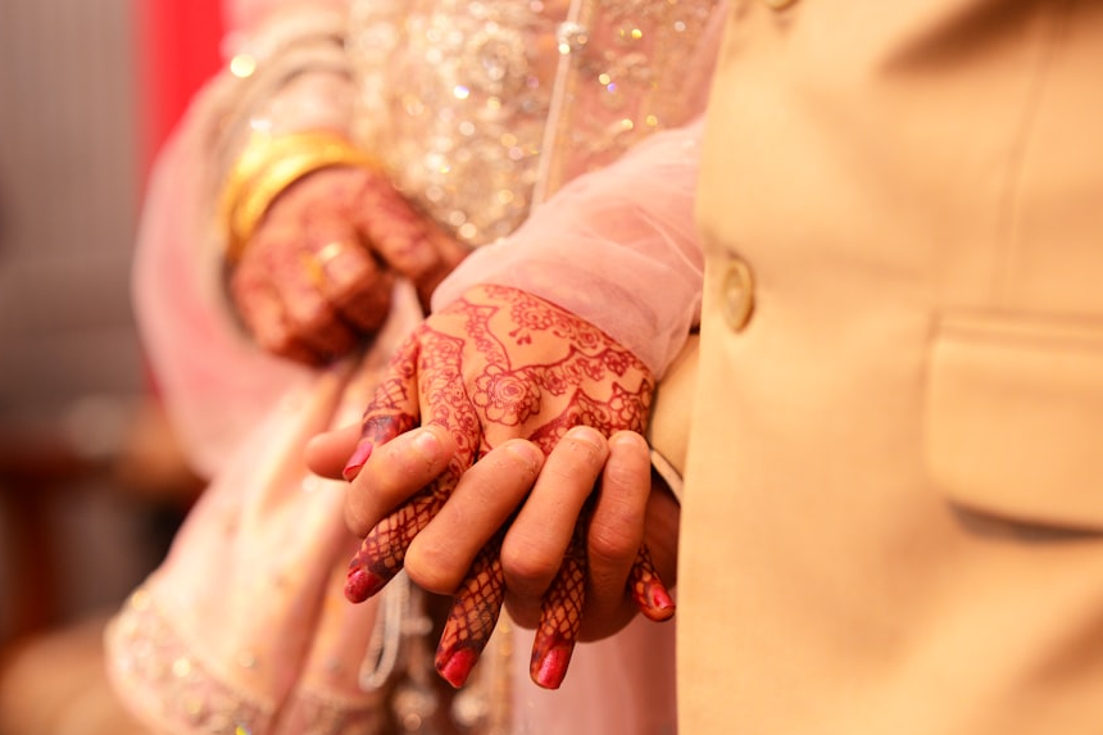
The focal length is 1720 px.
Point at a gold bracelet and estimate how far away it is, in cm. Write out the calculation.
Pixel: (276, 176)
Endpoints: (219, 218), (337, 134)
Size in pixels = √((337 − 219)² + (218 − 134)²) = 145 px
Physical size ≈ 6.3 cm
Distance = focal length × physical size / size in pixels = 1720 × 6.3 / 145 = 74.7 cm
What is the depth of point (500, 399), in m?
0.562
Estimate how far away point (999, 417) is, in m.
0.482
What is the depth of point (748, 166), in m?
0.532
